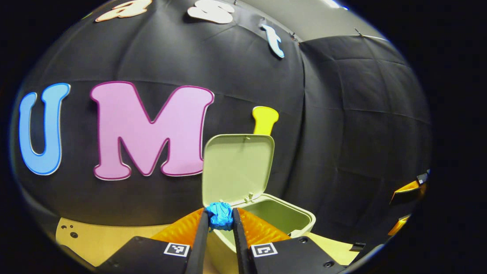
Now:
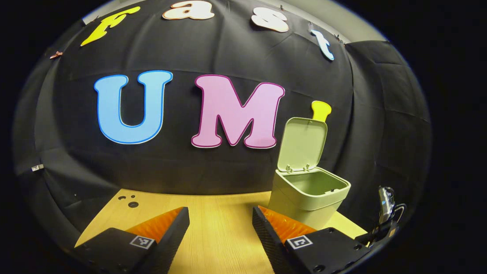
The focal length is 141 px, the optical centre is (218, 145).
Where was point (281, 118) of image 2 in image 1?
[209, 134]
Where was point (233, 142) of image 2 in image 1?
[146, 171]
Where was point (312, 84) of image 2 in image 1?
[254, 85]
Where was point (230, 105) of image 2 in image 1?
[135, 122]
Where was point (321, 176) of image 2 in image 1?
[271, 206]
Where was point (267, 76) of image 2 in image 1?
[191, 78]
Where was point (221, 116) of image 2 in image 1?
[123, 139]
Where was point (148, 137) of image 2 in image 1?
[53, 168]
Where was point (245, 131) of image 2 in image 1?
[161, 155]
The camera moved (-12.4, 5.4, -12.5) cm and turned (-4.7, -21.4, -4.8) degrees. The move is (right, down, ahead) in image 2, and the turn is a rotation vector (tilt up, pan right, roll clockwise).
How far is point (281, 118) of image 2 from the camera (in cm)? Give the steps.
Same point in image 1: (209, 134)
Lens distortion: too large to triangulate
Depth by eye: about 53.8 cm
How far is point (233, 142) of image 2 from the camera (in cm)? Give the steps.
Same point in image 1: (146, 171)
Lens distortion: too large to triangulate
Depth by eye: about 54.3 cm
